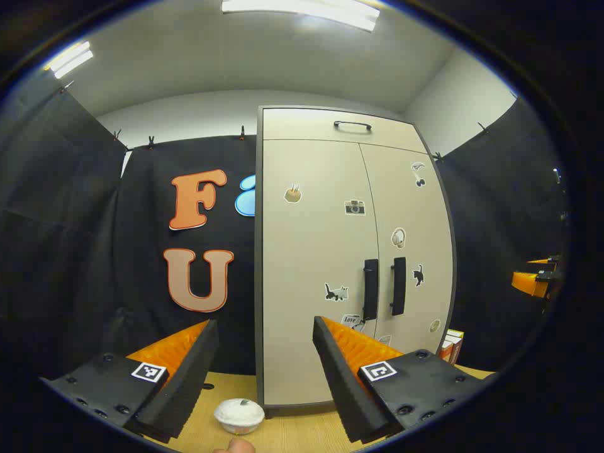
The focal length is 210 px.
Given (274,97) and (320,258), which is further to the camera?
(274,97)

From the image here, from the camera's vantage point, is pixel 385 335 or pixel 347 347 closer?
pixel 347 347

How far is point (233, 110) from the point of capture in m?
1.631

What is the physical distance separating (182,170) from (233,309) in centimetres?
79.2

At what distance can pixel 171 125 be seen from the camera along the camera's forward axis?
4.729 feet

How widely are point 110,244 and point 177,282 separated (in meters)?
0.375

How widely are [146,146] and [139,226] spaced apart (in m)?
0.550

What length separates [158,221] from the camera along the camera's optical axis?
0.745m

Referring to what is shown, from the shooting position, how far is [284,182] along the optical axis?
1.460 feet

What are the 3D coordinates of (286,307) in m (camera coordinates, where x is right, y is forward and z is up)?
(-0.026, 0.380, -0.187)

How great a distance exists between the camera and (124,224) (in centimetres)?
64.3

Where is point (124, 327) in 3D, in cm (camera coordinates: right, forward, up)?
(-74.8, 51.1, -52.1)

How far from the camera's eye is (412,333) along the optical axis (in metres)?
0.377

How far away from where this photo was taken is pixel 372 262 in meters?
0.393

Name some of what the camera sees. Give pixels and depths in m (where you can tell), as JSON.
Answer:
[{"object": "light wooden floor", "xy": [296, 434]}, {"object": "tall cream double-door shoe cabinet", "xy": [352, 251], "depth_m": 0.426}, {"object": "black handle", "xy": [352, 125], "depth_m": 0.528}, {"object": "small white bowl", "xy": [238, 415]}]

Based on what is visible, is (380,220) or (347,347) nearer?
(347,347)

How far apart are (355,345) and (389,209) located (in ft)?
1.353

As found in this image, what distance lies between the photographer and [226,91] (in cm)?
162.1
